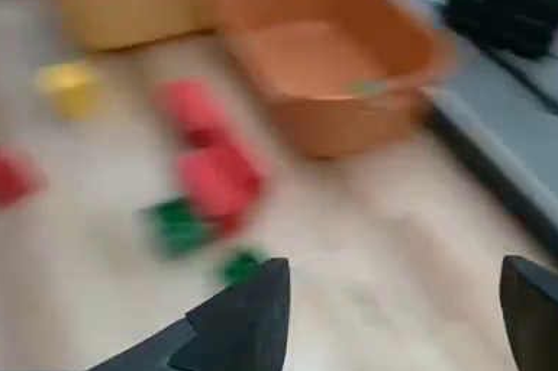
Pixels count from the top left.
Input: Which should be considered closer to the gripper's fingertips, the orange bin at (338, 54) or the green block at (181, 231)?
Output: the green block
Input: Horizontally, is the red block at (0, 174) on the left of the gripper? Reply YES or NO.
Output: YES
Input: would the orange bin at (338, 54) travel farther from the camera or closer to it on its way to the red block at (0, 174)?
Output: closer
